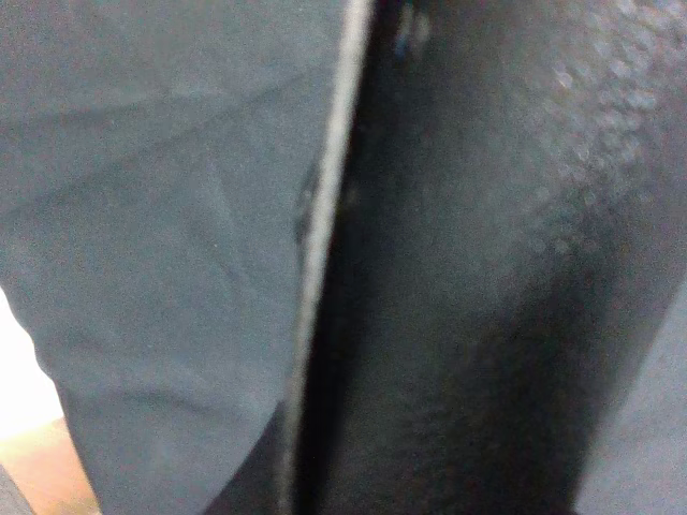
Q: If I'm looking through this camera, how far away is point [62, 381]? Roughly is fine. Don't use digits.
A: Three hundred eleven millimetres.
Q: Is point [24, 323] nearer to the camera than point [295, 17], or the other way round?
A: Point [295, 17].
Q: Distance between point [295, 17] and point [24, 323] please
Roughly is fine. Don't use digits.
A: One hundred eighty-four millimetres.
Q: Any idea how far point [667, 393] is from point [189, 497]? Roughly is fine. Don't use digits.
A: Two hundred thirty-five millimetres.
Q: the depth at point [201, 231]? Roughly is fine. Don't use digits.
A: Two hundred eighty-five millimetres.
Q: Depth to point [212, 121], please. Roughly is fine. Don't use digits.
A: Two hundred seventy-one millimetres.
